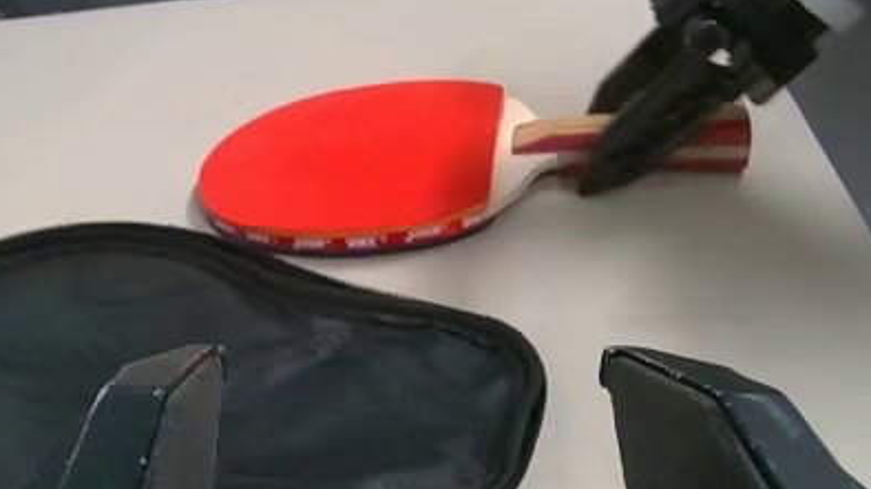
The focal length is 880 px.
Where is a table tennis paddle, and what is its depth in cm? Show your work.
Location: (392, 164)
Opposite edges: (200, 188), (593, 142)
Size in the image = √((593 - 200)² + (188 - 142)²) = 396 px
Real size ≈ 17.7 cm
Distance from the camera = focal length · real size / size in the image = 880 · 17.7 / 396 = 39.3 cm
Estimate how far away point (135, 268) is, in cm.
36.4
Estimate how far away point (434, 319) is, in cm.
30.5
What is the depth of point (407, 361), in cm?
29.2
